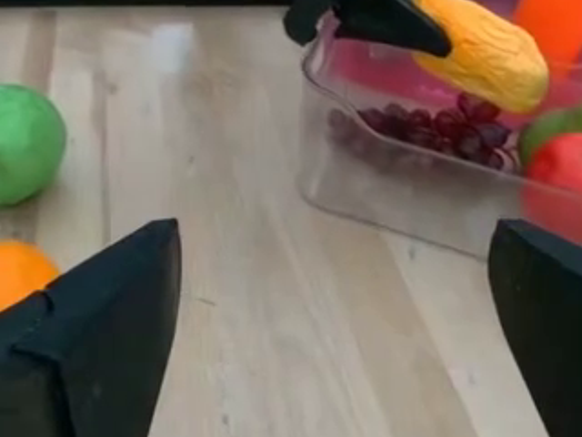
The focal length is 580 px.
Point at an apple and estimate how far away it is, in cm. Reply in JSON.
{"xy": [0, 137], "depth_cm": 35.9}
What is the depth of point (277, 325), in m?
0.35
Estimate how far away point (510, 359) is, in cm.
35.0
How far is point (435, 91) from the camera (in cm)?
52.3
